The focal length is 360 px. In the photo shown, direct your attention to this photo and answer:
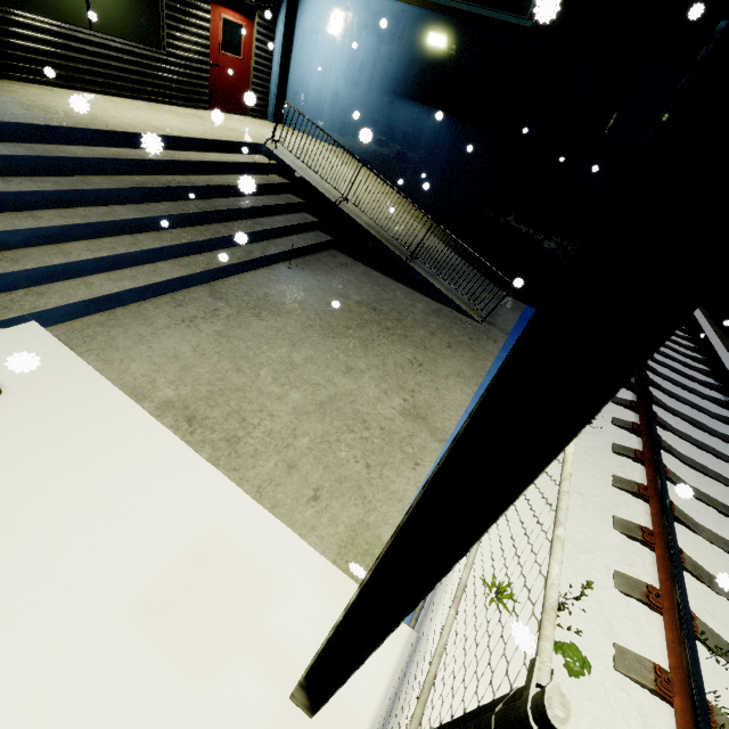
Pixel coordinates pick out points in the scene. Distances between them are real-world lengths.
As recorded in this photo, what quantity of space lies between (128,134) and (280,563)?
7205 mm

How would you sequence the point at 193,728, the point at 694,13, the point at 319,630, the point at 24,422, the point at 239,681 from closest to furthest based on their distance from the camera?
the point at 193,728 < the point at 239,681 < the point at 319,630 < the point at 24,422 < the point at 694,13

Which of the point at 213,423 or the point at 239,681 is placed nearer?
the point at 239,681

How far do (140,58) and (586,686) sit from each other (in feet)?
41.2

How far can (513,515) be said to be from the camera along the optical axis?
159 inches

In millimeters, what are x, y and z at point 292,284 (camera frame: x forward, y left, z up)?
(6762, 1342, 1490)

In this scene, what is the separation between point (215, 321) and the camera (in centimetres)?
523

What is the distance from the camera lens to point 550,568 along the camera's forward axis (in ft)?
4.03

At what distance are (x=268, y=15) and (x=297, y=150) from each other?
394 centimetres

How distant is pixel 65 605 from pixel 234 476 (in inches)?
55.0

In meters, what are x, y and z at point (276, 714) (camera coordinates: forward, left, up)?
(2.19, 0.53, -2.10)

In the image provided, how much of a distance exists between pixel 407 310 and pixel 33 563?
20.3 ft

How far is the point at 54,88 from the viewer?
7074mm

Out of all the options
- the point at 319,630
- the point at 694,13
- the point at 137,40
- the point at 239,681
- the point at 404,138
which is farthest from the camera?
the point at 404,138

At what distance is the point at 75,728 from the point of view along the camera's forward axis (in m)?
1.94

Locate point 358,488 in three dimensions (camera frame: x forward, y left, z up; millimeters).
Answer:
(3734, 64, -1266)

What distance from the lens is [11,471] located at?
2.83 m

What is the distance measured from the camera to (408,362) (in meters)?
5.79

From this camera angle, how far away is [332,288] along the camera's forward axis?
707cm

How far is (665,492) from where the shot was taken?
177 inches

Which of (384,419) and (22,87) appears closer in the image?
(384,419)

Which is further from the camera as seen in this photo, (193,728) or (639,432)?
(639,432)

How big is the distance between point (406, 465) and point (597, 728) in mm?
2444
